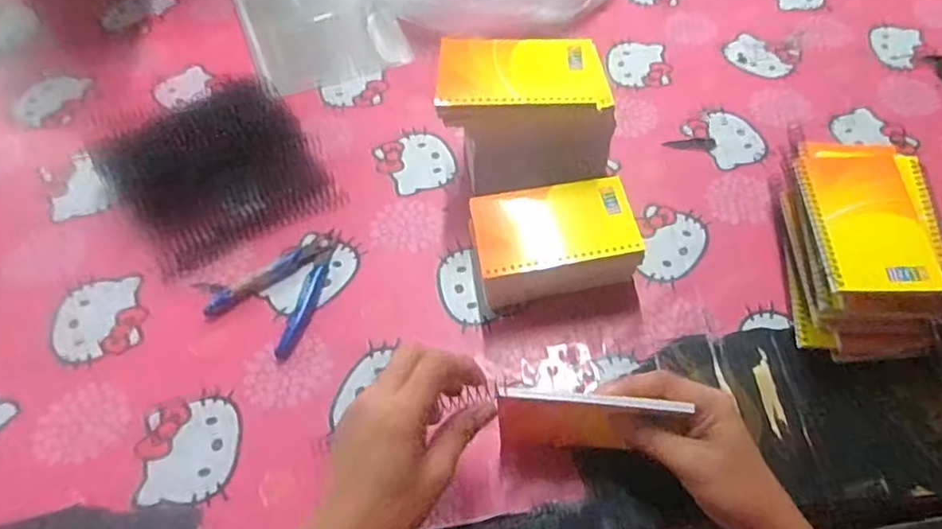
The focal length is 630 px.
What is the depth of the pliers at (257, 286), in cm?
55.1
